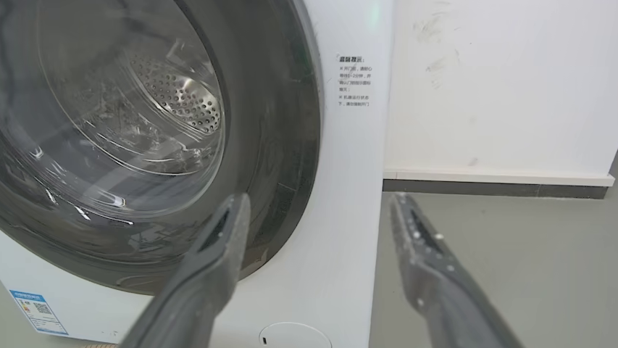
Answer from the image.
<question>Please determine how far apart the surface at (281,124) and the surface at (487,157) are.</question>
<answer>around 86 cm</answer>
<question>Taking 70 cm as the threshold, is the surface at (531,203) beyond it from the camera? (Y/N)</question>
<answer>Y</answer>
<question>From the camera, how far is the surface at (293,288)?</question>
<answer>around 50 cm</answer>
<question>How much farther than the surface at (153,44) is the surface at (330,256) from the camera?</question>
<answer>around 6 cm</answer>
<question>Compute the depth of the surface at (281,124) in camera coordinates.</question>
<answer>around 32 cm</answer>
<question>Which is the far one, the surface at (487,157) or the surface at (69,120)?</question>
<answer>the surface at (487,157)</answer>
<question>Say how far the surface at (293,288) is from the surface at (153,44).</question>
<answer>around 36 cm</answer>
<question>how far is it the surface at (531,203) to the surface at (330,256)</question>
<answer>around 83 cm</answer>
